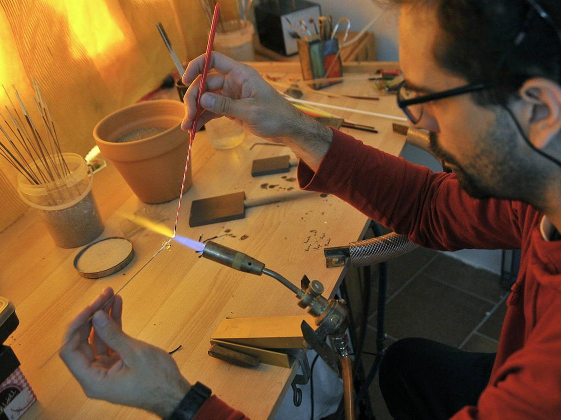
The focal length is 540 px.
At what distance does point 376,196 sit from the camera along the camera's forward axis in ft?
3.86

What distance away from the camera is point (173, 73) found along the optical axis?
1984 millimetres

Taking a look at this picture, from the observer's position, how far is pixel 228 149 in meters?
1.60

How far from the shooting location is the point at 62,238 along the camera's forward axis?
129 cm

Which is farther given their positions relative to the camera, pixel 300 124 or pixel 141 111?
pixel 141 111

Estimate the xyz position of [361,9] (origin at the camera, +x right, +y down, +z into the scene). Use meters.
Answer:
(0.32, -0.80, 2.16)

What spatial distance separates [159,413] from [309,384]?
64 cm

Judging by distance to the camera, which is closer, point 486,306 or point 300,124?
point 300,124

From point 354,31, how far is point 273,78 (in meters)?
0.50

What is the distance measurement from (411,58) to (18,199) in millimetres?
1096

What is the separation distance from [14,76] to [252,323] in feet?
3.00

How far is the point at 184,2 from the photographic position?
6.48 ft

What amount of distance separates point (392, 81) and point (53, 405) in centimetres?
133

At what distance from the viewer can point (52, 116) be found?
1.52 m

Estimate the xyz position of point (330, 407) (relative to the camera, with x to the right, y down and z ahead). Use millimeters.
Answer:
(140, 551, 1501)

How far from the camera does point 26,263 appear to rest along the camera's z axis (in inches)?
50.4

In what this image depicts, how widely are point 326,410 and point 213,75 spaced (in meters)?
0.95

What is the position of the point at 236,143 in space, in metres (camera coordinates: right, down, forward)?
(-0.13, -0.20, 1.60)

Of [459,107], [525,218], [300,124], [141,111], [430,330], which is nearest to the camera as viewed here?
[459,107]

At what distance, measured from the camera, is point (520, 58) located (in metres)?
0.71

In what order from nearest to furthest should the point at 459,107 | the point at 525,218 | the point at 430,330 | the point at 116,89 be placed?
the point at 459,107
the point at 525,218
the point at 116,89
the point at 430,330

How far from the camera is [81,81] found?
159cm

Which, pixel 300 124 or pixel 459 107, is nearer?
pixel 459 107
